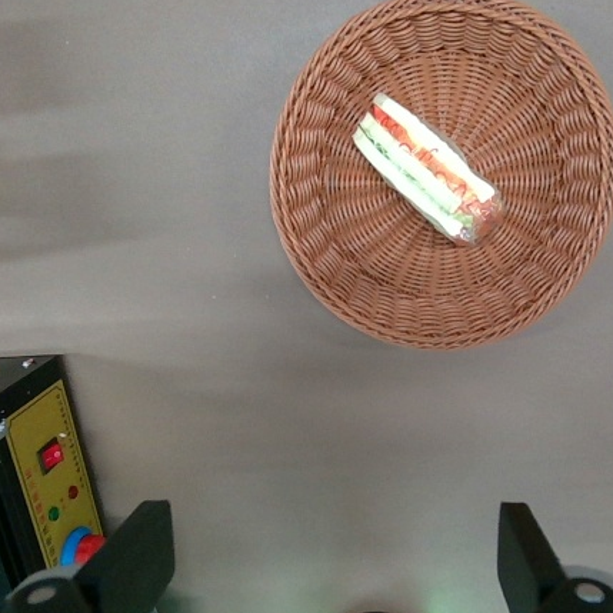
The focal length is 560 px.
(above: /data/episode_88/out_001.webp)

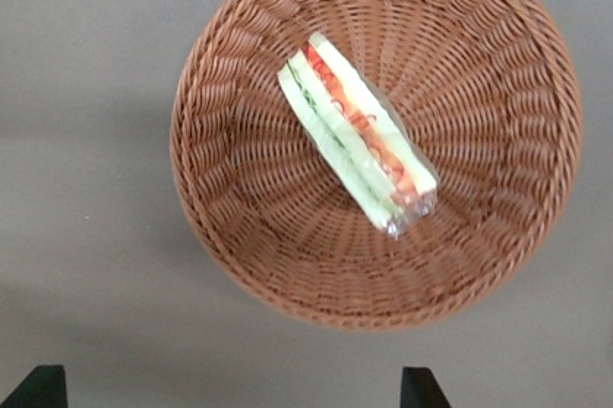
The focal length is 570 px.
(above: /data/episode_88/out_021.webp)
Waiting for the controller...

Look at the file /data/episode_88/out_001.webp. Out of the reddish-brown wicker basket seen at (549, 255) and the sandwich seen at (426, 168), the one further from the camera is the reddish-brown wicker basket.
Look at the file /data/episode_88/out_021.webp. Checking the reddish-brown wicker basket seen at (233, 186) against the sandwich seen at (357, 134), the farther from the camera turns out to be the reddish-brown wicker basket.
